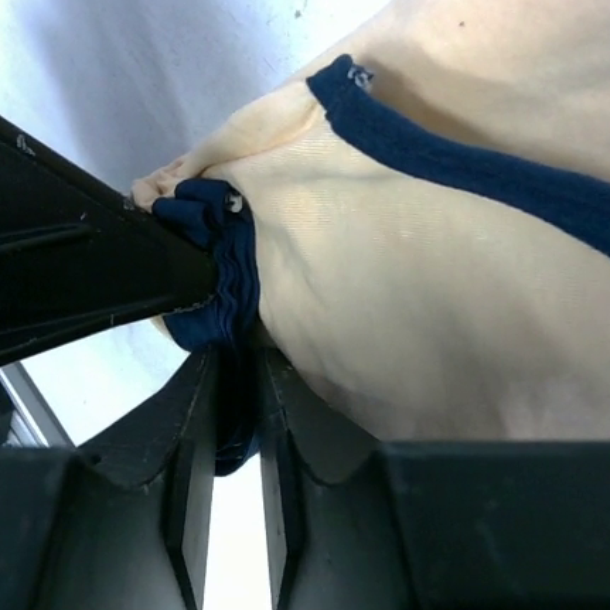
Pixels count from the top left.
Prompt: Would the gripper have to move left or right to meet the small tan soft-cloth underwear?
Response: right

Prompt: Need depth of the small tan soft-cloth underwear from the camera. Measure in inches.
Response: 3.9

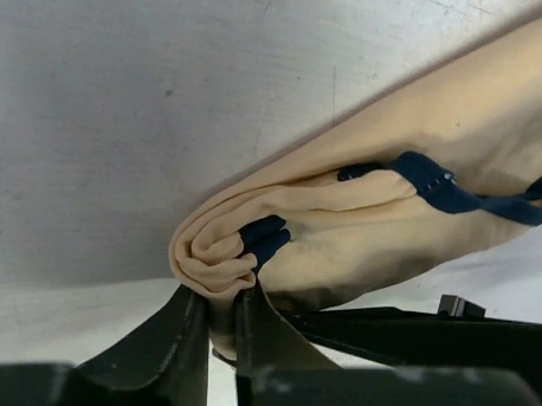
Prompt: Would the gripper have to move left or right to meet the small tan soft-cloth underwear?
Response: right

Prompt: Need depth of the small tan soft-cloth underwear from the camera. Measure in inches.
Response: 5.2

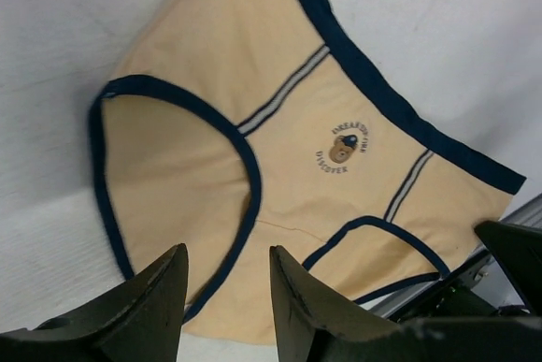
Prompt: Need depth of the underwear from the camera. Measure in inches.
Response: 8.1

